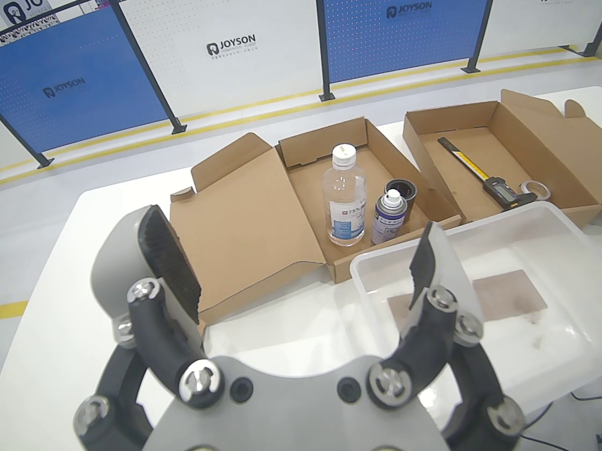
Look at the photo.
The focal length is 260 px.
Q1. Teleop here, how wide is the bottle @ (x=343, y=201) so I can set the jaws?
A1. 6.2 cm.

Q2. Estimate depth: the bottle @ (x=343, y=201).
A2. 36.7 cm.

